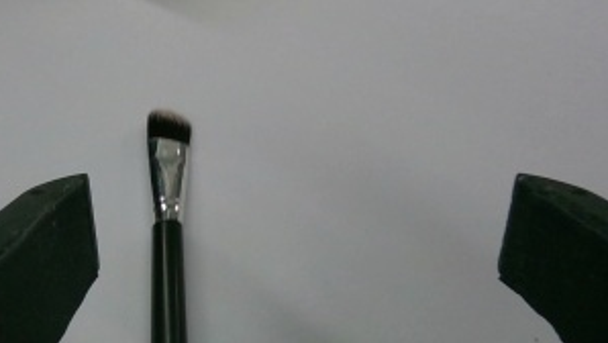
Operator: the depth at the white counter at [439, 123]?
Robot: 0.231 m, roughly.
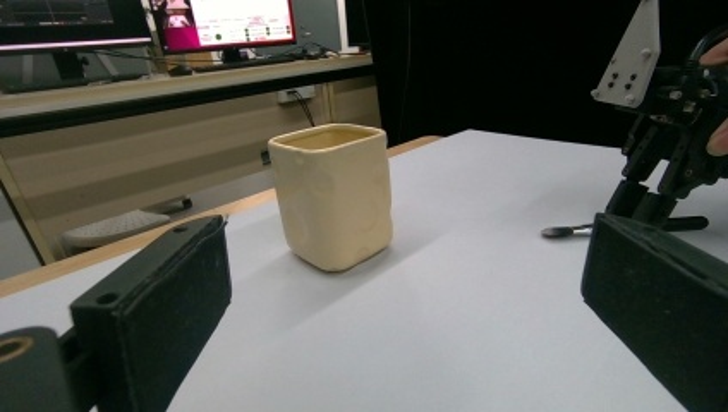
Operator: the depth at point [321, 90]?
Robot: 1.657 m, roughly.
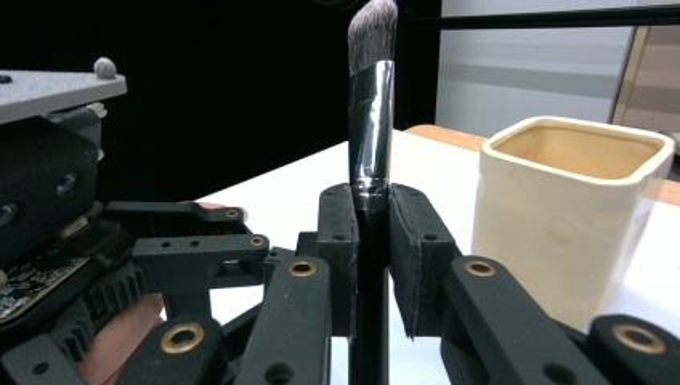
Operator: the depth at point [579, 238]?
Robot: 0.179 m, roughly.
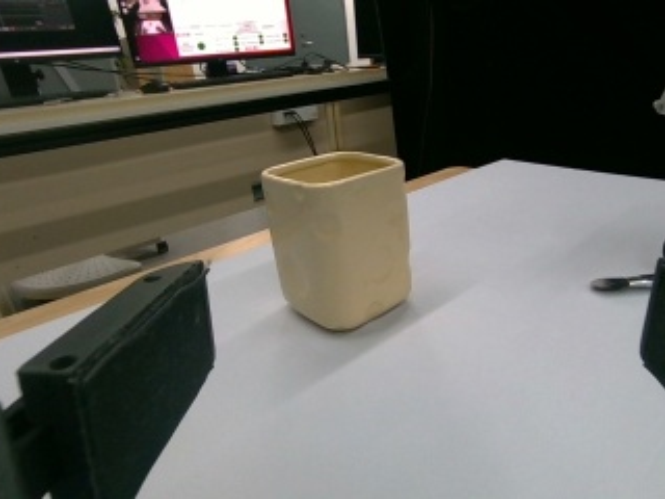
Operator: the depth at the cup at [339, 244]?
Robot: 0.286 m, roughly.
